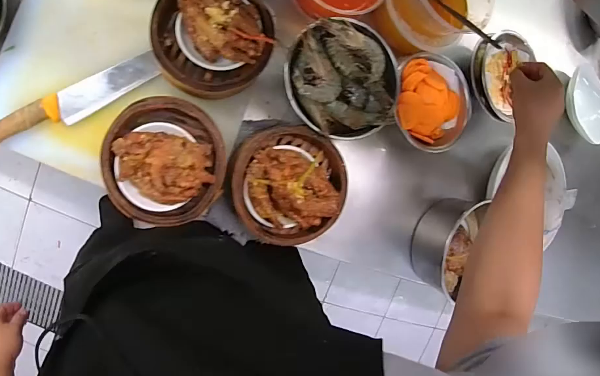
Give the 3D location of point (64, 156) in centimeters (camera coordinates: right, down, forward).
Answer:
(-34.3, -4.2, 52.0)

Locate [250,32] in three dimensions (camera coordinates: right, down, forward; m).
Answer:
(-0.057, -0.196, 0.482)

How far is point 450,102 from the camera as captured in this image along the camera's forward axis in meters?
0.645

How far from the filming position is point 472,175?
0.700 meters

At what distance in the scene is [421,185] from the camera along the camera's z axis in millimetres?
690

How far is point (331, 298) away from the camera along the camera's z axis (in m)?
1.588

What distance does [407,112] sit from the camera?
604 mm

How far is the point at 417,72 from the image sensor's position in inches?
24.04

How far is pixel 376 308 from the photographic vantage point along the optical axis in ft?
5.438

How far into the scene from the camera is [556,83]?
18.62 inches

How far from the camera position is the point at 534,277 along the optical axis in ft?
1.393
